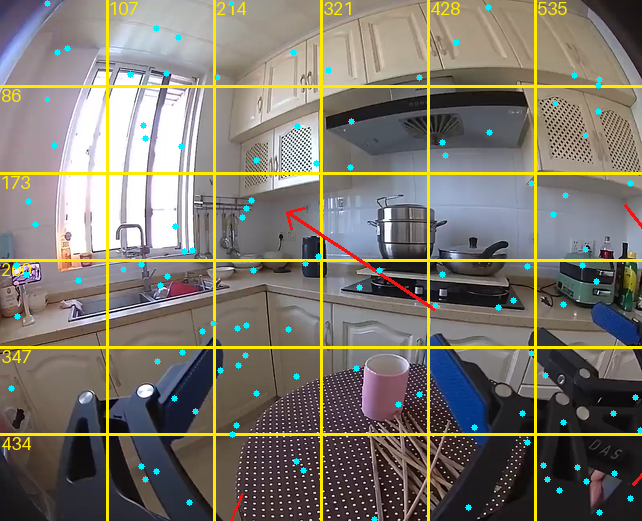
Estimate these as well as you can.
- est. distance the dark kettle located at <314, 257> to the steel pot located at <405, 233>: 557 mm
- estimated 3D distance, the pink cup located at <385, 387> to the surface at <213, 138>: 1814 mm
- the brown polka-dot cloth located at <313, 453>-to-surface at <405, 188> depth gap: 1028 mm
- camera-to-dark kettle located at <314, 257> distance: 1388 mm
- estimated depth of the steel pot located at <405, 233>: 1015 mm
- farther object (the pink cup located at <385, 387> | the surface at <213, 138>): The surface at <213, 138>
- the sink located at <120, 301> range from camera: 985 mm
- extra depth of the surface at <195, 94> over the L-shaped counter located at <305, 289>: 207 mm
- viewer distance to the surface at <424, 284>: 973 mm
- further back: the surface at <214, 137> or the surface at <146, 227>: The surface at <214, 137>
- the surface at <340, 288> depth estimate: 1122 mm
